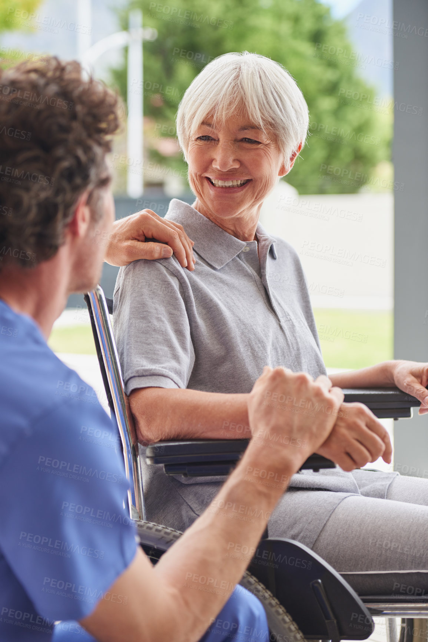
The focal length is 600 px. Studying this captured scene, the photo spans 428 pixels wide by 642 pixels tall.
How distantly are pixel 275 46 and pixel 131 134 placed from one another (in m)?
7.19

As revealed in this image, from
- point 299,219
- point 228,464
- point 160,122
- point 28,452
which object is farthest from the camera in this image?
point 160,122

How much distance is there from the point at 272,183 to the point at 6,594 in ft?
3.93

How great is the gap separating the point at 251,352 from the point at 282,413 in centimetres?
48

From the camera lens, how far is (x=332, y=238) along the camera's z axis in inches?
558

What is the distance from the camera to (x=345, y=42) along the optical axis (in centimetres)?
2091

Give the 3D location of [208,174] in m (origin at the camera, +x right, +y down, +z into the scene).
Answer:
(-0.02, -0.37, 1.53)

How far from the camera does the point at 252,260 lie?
1591 mm

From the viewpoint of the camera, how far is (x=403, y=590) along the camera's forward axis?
1072mm

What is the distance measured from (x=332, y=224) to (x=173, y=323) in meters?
13.4

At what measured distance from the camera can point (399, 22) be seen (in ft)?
7.84

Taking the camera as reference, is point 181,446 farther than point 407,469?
No

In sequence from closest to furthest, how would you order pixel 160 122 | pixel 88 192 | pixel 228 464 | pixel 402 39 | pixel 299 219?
pixel 88 192
pixel 228 464
pixel 402 39
pixel 299 219
pixel 160 122

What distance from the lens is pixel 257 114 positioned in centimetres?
146

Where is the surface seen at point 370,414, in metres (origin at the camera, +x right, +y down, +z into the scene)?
(0.26, 0.16, 1.02)

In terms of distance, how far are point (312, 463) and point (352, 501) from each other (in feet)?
1.04

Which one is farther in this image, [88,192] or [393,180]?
[393,180]

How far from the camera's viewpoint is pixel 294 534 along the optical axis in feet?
3.78

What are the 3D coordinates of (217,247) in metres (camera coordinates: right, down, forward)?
(0.01, -0.18, 1.50)

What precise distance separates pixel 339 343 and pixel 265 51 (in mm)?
11789

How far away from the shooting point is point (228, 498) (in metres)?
0.80

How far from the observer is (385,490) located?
1429 mm
